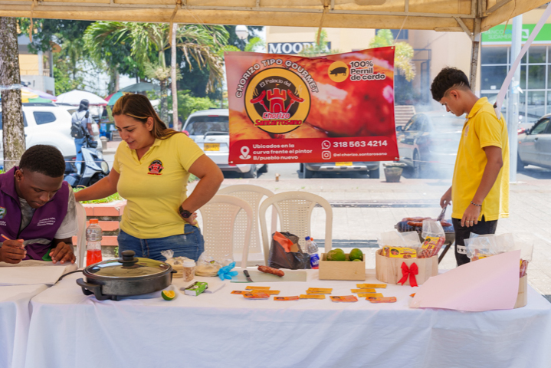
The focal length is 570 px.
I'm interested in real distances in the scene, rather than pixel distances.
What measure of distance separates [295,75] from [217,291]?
239 cm

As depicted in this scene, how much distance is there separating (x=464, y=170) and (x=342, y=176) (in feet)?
35.1

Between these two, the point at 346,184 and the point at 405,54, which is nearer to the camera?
the point at 346,184

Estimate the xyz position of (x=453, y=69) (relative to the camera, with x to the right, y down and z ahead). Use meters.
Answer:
(1.16, -0.75, 3.70)

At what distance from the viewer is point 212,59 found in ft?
57.6

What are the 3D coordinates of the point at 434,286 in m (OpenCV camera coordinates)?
(0.66, 0.43, 2.38)

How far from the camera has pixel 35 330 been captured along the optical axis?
230 cm

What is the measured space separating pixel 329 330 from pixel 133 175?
1.44 metres

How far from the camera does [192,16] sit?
4.55 metres

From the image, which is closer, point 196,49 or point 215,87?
point 196,49

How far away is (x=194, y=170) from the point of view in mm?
3156

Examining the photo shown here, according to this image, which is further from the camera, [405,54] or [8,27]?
[405,54]

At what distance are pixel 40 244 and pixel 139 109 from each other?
91 centimetres

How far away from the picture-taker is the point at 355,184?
42.7 feet

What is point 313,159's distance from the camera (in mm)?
4661

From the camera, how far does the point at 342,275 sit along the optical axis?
283cm

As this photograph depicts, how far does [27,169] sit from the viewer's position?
2714 millimetres

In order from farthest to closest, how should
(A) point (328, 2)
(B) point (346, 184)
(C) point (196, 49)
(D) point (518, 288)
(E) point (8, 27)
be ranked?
(C) point (196, 49) > (B) point (346, 184) > (E) point (8, 27) > (A) point (328, 2) > (D) point (518, 288)

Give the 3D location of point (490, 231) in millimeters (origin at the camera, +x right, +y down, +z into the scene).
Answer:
(1363, 299, 3622)

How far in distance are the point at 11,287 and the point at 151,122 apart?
112cm

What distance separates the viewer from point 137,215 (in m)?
3.19

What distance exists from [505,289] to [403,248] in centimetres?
62

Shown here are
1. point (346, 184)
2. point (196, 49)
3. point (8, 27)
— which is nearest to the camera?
point (8, 27)
